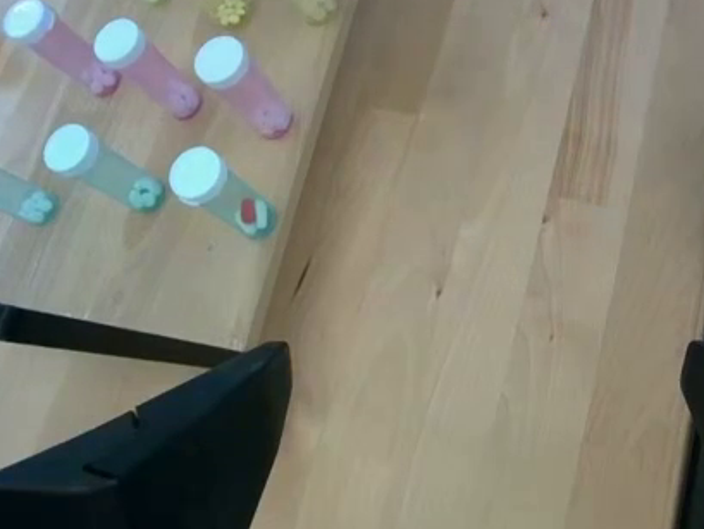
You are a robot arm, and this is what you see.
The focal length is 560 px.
Depth reading at point (209, 528)? Report lengths in mm. Answer: Approx. 79 mm
Quick one: point (190, 343) or point (166, 87), which is farther out from the camera? Answer: Point (166, 87)
Point (214, 314) is less than 700 mm from camera, true? Return a boolean. Answer: True
